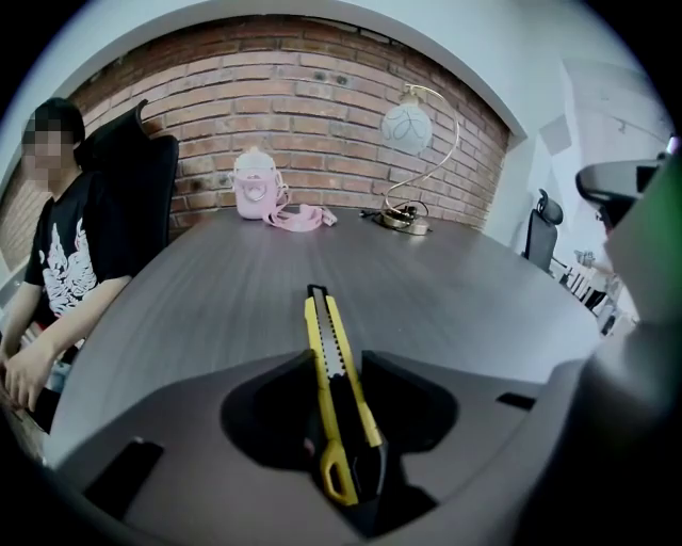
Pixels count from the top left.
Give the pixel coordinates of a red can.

red can not found

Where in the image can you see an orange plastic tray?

orange plastic tray not found

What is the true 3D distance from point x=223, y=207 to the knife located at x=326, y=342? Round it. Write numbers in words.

fifty-seven centimetres

